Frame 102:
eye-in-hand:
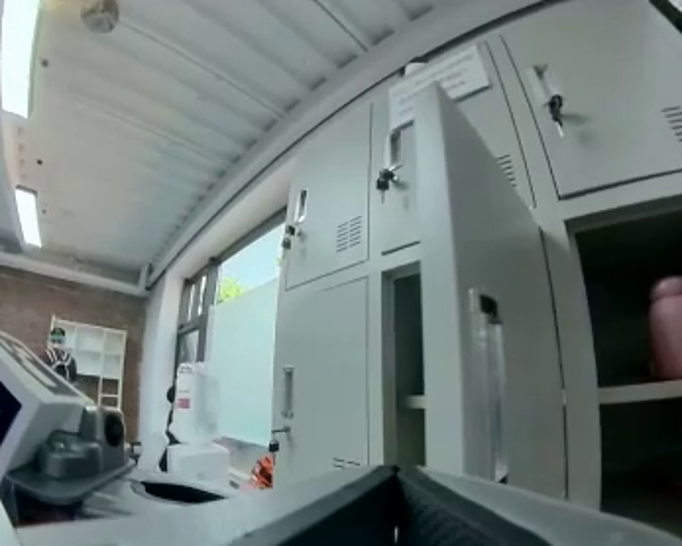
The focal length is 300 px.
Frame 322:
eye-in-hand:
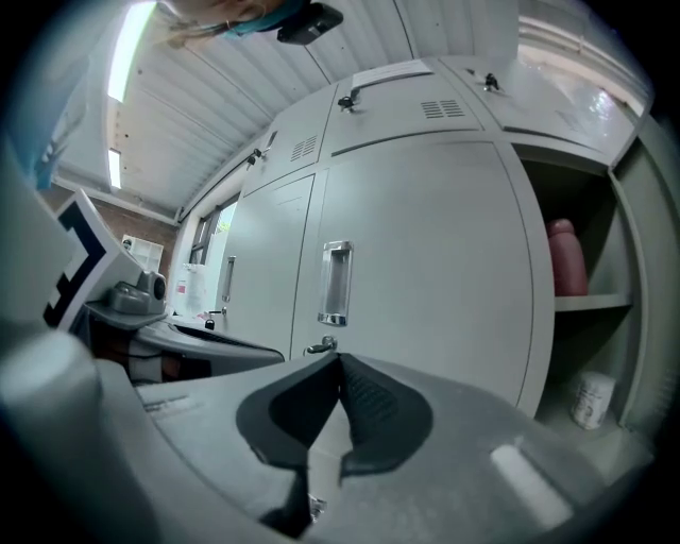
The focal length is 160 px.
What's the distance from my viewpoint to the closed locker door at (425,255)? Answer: about 0.162 meters
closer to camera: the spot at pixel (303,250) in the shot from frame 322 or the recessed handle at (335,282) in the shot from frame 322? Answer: the recessed handle at (335,282) in the shot from frame 322
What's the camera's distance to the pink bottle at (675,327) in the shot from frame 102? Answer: about 0.223 meters
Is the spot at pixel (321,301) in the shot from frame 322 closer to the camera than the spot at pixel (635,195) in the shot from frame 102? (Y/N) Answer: Y
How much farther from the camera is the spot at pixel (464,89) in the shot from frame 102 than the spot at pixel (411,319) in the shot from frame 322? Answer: 0.329 meters
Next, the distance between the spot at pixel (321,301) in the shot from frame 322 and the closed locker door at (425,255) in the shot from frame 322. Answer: about 0.138 meters
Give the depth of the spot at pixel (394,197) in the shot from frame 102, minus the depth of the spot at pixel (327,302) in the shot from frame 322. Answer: 0.330 meters
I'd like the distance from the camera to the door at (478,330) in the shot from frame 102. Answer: about 0.133 meters
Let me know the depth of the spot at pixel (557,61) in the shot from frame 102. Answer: about 0.364 meters
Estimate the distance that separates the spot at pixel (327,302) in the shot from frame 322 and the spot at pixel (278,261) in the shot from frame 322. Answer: about 0.119 meters
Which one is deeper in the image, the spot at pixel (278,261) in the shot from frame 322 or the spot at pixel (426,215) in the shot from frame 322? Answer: the spot at pixel (278,261) in the shot from frame 322
